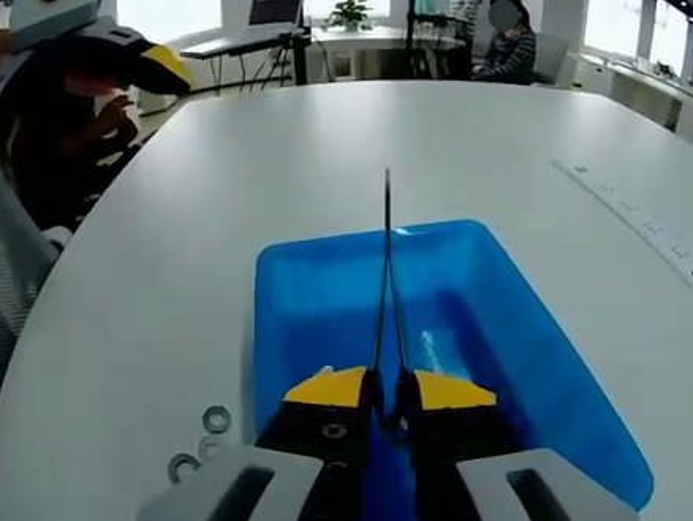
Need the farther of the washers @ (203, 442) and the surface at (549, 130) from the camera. The more distant is the surface at (549, 130).
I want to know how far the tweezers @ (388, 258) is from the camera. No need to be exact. 18 cm from the camera.
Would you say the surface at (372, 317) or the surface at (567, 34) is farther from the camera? The surface at (567, 34), by depth.
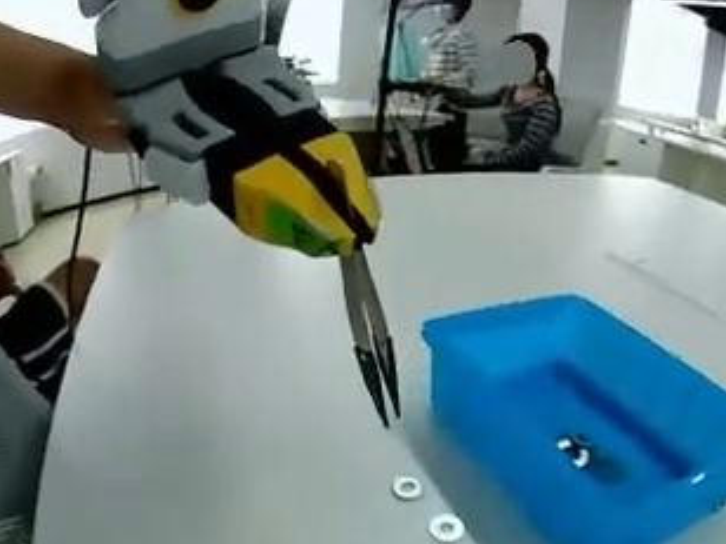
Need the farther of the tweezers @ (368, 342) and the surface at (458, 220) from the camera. The more distant is the surface at (458, 220).
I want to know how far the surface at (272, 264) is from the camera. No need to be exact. 51 cm from the camera.
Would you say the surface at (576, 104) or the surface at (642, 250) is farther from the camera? The surface at (576, 104), by depth.
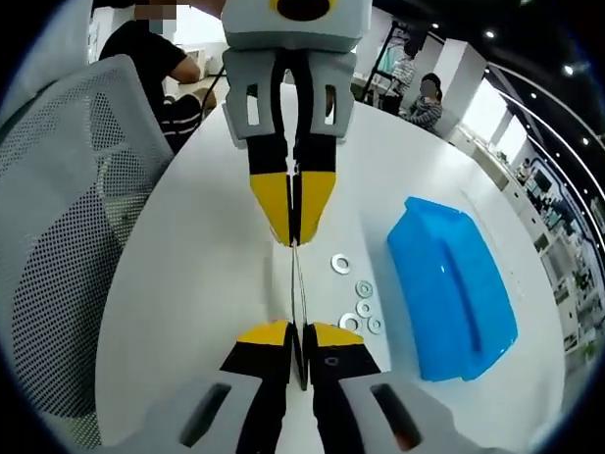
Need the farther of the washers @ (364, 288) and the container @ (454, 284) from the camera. The more distant is the container.
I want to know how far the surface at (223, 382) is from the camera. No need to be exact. 5 cm from the camera.
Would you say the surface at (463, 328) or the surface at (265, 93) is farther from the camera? The surface at (463, 328), by depth.
